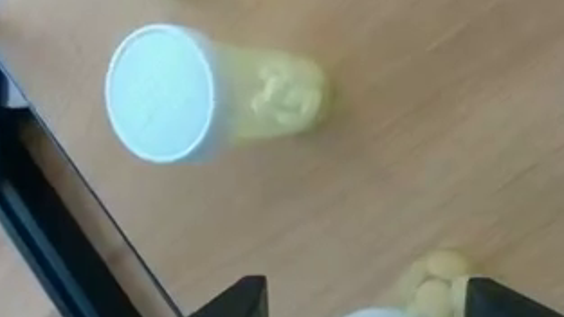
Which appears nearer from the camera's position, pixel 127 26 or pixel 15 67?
pixel 127 26

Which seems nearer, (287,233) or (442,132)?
(442,132)

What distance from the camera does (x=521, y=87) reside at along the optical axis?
0.140m

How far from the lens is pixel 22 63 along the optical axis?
0.213m

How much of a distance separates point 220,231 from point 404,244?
0.059 m

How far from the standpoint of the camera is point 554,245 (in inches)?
5.52

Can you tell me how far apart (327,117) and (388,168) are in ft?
0.073

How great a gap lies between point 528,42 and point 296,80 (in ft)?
0.193

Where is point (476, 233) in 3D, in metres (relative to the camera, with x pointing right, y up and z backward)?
(0.051, -0.019, -0.148)

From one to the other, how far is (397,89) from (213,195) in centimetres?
6.6

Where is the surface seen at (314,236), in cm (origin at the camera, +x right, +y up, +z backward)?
(1.0, -2.3, -16.9)

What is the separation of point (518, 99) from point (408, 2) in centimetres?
3.7

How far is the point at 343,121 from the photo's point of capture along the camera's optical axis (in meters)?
0.162

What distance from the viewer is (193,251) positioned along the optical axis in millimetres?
189

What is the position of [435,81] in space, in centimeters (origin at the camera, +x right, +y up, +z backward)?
(3.9, 2.0, -14.9)

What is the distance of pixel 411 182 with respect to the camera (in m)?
0.155

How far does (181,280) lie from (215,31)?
0.080 metres

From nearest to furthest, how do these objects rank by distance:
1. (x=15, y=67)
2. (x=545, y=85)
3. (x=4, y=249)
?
(x=545, y=85) < (x=15, y=67) < (x=4, y=249)

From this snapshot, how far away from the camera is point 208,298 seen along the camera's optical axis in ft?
0.620

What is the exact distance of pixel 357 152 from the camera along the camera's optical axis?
0.527ft

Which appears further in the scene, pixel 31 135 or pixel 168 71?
pixel 31 135

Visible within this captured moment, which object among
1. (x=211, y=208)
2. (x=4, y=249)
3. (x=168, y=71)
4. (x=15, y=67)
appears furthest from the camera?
(x=4, y=249)

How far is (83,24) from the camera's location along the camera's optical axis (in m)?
0.198
